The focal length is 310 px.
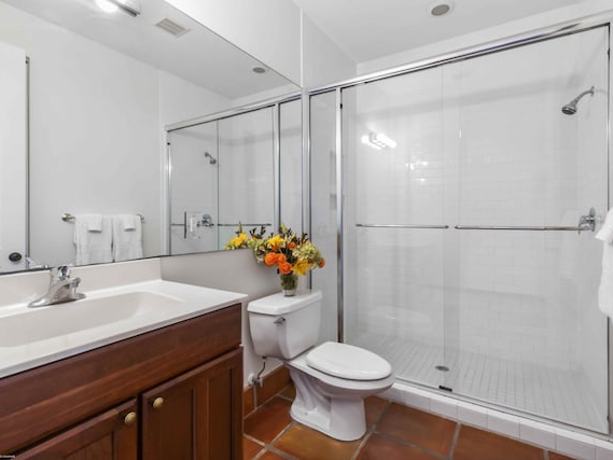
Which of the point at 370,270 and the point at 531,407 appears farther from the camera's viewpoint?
the point at 370,270

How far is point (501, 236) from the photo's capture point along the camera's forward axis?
2243mm

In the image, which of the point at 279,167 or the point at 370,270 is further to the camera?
the point at 370,270

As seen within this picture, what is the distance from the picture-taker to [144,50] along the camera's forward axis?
1.30 meters

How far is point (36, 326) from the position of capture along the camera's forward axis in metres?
0.94

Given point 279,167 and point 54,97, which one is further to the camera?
point 279,167

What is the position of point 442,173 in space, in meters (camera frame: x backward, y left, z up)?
(-2.38, -1.06, 0.44)

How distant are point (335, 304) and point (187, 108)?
5.20ft

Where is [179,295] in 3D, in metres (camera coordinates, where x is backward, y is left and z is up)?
(-1.14, 0.46, -0.24)

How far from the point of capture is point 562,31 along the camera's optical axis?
145 centimetres

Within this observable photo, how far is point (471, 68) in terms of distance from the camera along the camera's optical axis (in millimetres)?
2242

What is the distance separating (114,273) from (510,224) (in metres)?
2.43

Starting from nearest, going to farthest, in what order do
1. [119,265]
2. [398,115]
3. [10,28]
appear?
[10,28]
[119,265]
[398,115]

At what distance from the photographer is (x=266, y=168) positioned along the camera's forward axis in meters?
2.00

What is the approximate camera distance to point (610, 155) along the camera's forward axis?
143 cm

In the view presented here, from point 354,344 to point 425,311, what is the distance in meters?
0.61

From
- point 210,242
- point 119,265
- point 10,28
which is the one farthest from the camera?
point 210,242

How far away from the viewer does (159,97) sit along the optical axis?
1.35 m

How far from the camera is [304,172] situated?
2.15m

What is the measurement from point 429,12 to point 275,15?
3.41ft

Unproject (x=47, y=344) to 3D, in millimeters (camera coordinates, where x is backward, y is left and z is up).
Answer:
(-713, 575, -255)

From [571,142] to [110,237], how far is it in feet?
8.66

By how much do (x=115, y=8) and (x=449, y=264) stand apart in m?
2.40
